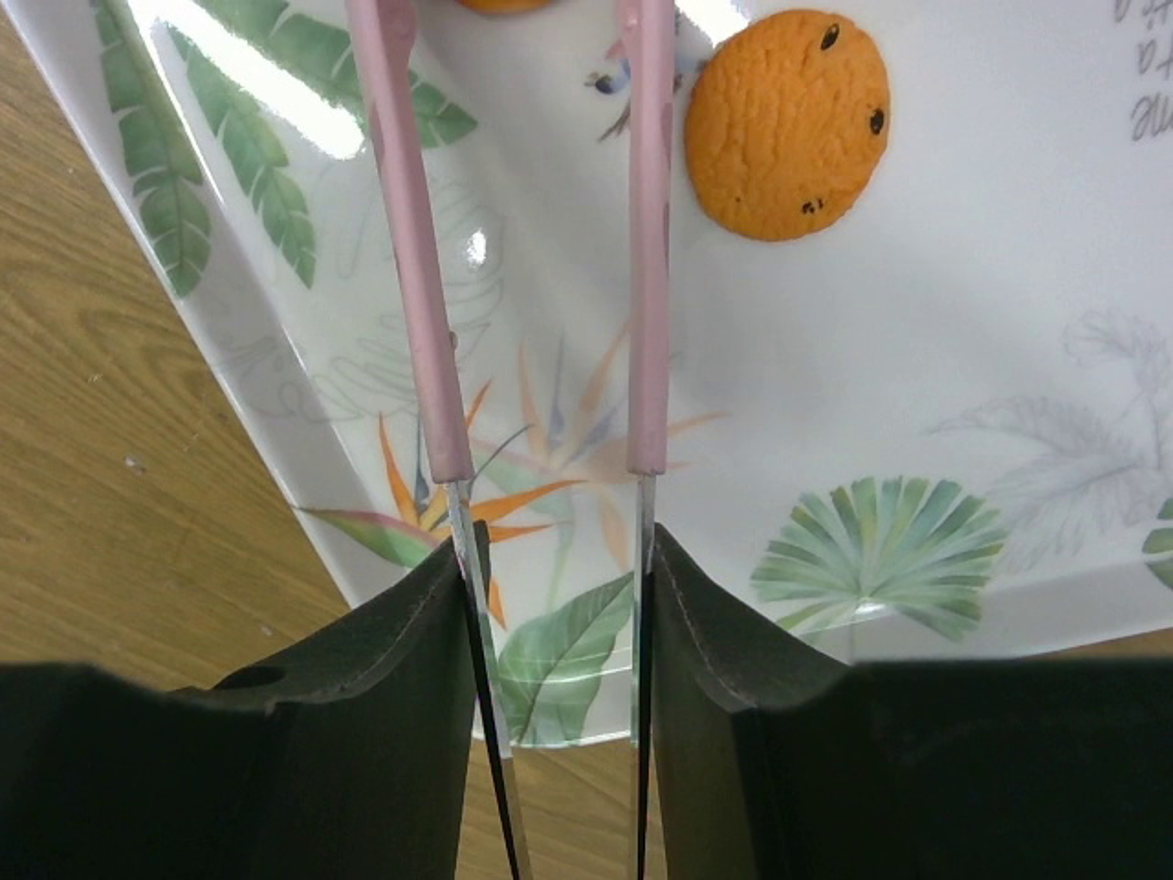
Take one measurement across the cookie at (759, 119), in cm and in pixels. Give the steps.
Physical span ≈ 4.0 cm
Endpoints: (690, 106), (886, 145)
Span in pixels = sqrt((886 - 690)^2 + (145 - 106)^2) = 200 px
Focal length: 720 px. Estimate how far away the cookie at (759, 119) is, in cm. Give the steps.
Distance = focal length * physical span / span in pixels = 720 * 4.0 / 200 = 14.4 cm
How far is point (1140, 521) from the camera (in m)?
0.199
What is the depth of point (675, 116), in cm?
14.6
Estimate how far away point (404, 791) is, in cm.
8.2
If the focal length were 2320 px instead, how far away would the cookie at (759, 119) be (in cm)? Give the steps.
Distance = focal length * physical span / span in pixels = 2320 * 4.0 / 200 = 46.4 cm
